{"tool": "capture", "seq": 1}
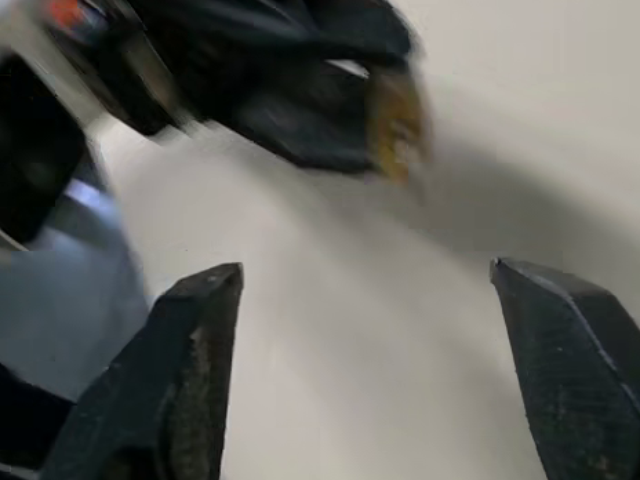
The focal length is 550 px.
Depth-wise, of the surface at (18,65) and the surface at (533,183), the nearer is the surface at (18,65).
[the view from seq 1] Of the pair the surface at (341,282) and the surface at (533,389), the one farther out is the surface at (341,282).
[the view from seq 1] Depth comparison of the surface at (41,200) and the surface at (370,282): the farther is the surface at (370,282).
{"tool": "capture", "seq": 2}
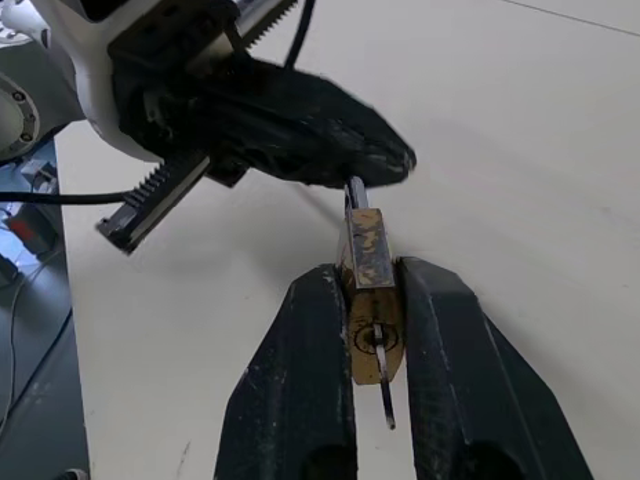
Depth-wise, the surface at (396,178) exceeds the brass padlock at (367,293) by 0.048 meters.
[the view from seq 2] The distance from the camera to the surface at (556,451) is 0.060 meters.
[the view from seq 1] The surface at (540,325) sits 0.082 meters from the camera.
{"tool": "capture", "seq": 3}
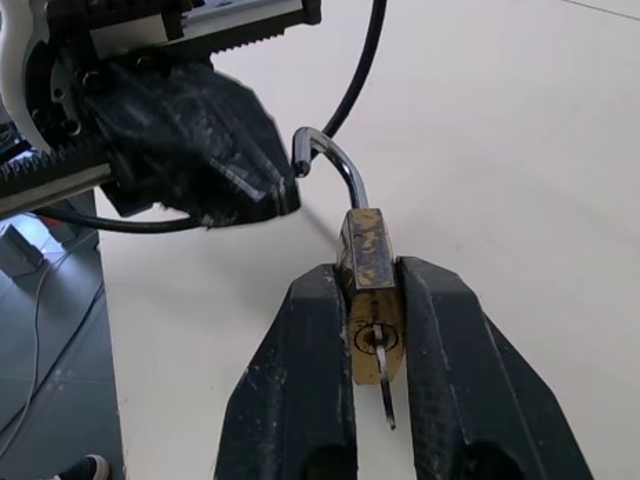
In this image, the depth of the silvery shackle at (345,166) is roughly 0.122 meters.
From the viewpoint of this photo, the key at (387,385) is 0.096 meters away.
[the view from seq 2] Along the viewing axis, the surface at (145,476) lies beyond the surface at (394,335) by 0.118 meters.
